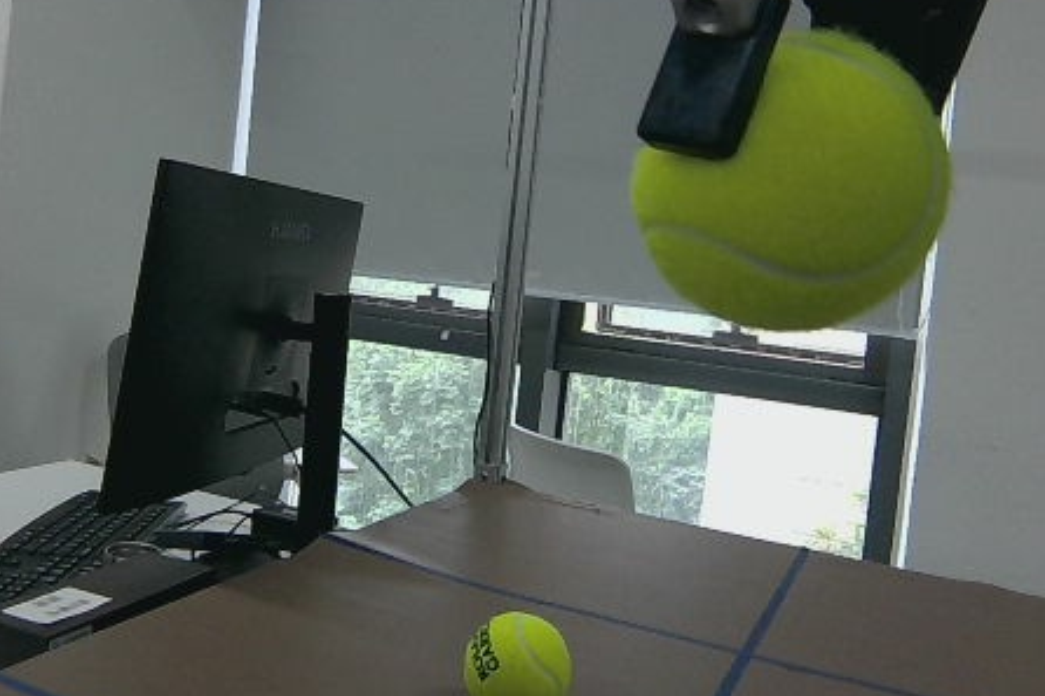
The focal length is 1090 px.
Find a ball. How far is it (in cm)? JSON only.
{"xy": [788, 235], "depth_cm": 24.0}
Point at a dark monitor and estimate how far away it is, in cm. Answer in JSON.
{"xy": [247, 265], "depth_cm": 110.1}
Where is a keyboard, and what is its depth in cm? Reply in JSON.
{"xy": [64, 544], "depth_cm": 121.2}
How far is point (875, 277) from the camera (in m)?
0.25
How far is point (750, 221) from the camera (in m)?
0.24
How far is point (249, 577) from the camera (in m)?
0.91
